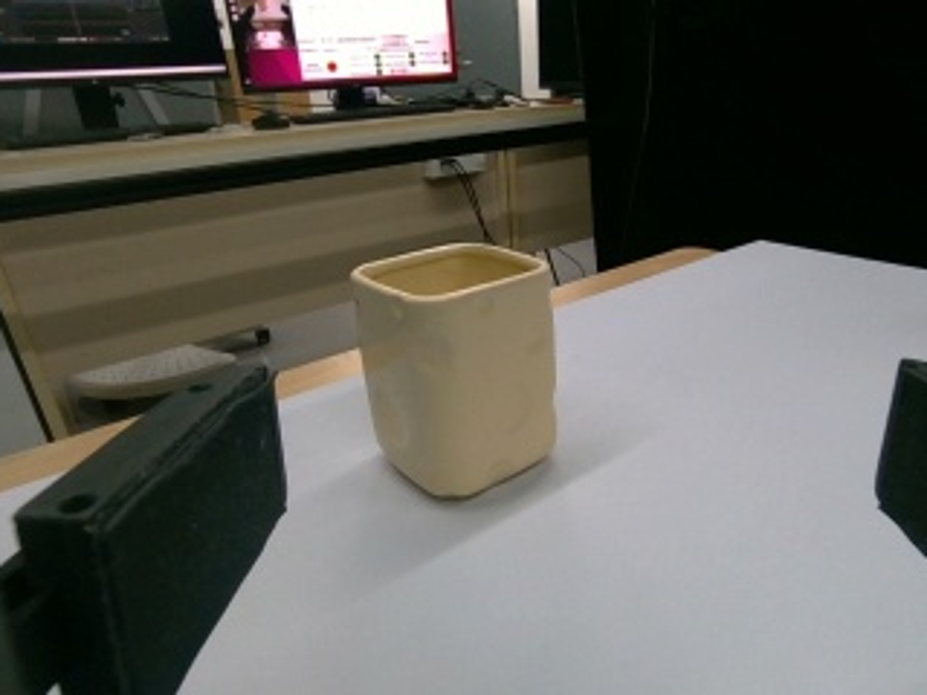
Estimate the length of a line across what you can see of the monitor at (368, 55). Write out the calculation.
Physical size ≈ 60.1 cm
Opposite edges: (236, 55), (453, 55)
Apparent size = 453 − 236 = 217 px
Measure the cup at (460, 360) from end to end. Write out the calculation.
Physical size ≈ 13.7 cm
Opposite edges: (446, 244), (477, 494)
Apparent size = √((477 − 446)² + (494 − 244)²) = 252 px
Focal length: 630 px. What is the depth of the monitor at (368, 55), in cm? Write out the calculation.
Depth = focal length × physical size / apparent size = 630 × 60.1 / 217 = 174.5 cm
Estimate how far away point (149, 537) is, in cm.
6.0
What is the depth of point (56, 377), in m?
1.26
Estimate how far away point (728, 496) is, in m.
0.30
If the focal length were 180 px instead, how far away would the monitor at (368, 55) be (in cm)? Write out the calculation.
Depth = focal length × physical size / apparent size = 180 × 60.1 / 217 = 49.9 cm
